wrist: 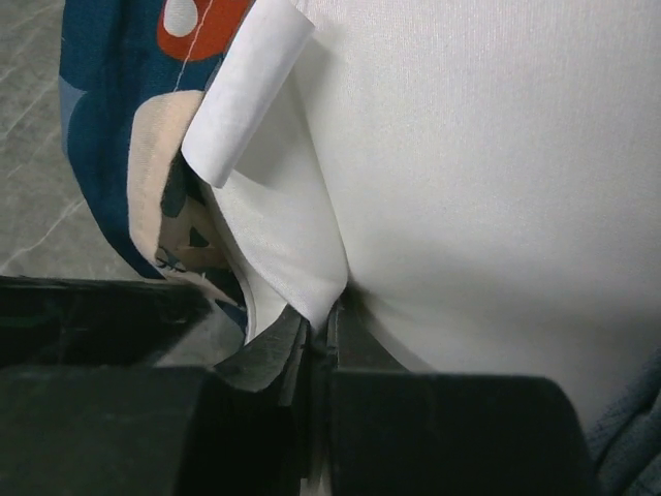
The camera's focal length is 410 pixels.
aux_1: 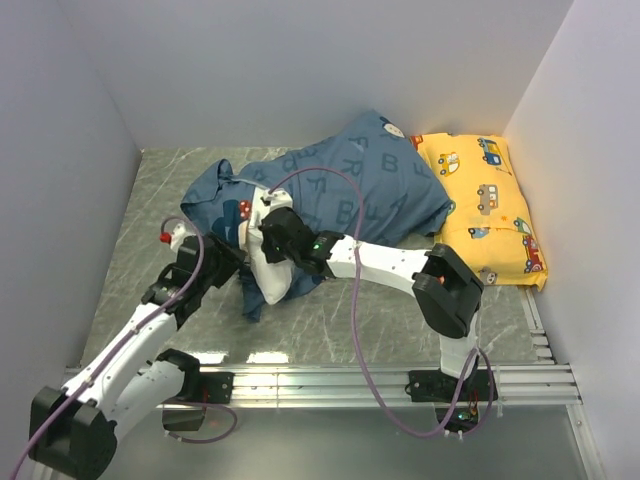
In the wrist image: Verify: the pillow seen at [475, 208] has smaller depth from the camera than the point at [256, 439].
no

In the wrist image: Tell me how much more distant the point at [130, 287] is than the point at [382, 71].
2.9 cm

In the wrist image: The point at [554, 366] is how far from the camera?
11.8 cm

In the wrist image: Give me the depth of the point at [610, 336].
11.0 cm

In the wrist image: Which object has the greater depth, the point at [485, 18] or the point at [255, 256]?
the point at [255, 256]

